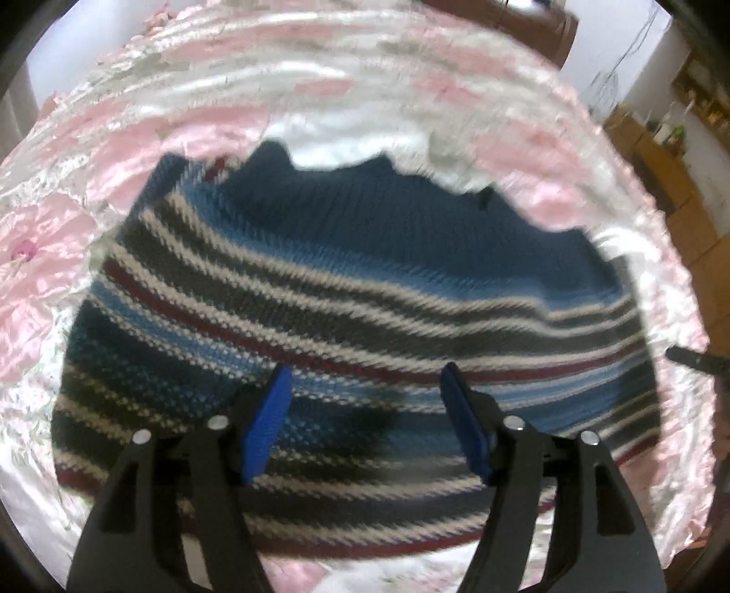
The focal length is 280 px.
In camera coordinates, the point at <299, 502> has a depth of 102mm.
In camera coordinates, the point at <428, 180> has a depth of 234mm.
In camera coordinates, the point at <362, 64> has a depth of 345mm.
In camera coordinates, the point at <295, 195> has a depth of 182mm.
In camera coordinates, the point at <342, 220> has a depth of 184mm.
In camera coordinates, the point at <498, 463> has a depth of 62mm.
